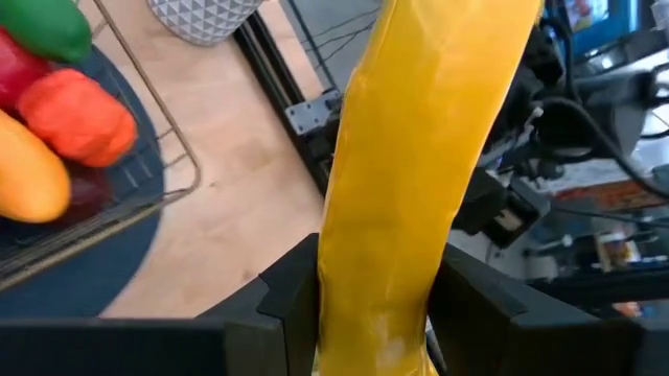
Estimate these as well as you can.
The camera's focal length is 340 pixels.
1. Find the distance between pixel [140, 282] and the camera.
13.9 inches
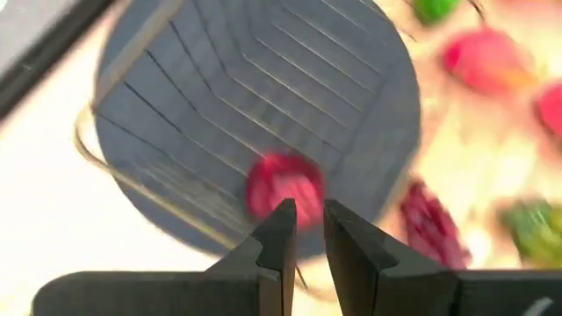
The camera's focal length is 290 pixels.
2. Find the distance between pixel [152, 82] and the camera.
12.3 inches
